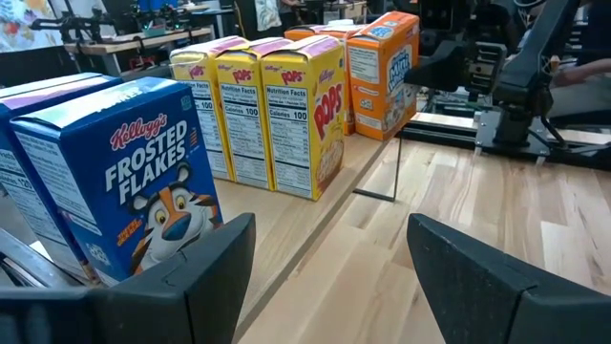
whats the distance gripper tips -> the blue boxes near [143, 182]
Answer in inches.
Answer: 4.1 in.
